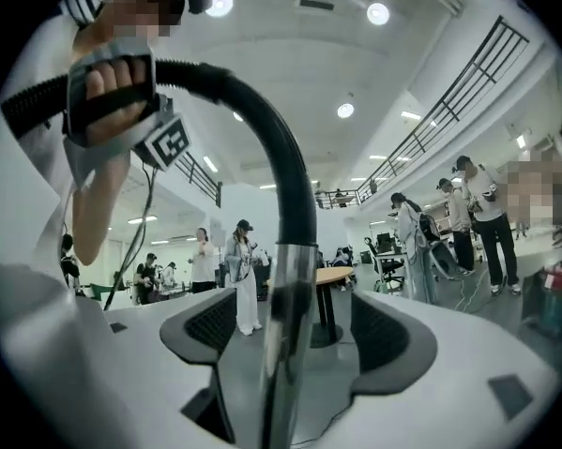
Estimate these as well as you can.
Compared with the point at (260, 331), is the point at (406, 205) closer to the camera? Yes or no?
Yes.
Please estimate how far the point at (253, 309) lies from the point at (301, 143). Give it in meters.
6.52 m.
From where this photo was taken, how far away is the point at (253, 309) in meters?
2.00 m.
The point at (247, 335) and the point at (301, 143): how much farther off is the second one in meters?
4.05 m.
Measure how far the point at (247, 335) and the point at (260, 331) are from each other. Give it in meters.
0.22 m.
